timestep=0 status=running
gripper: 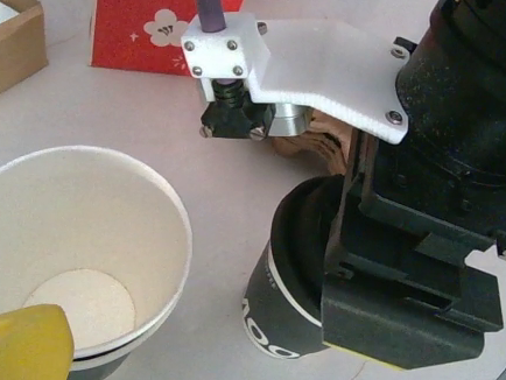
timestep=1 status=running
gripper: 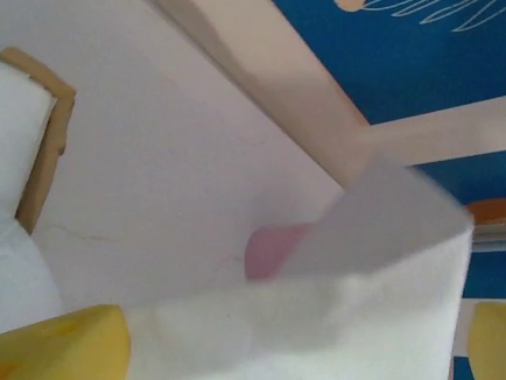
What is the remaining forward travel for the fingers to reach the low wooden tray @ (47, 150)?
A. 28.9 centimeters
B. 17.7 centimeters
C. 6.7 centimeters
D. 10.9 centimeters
A.
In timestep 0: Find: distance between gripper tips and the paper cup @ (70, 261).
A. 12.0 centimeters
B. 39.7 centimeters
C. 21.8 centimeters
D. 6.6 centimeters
C.
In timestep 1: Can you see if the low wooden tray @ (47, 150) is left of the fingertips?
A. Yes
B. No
A.
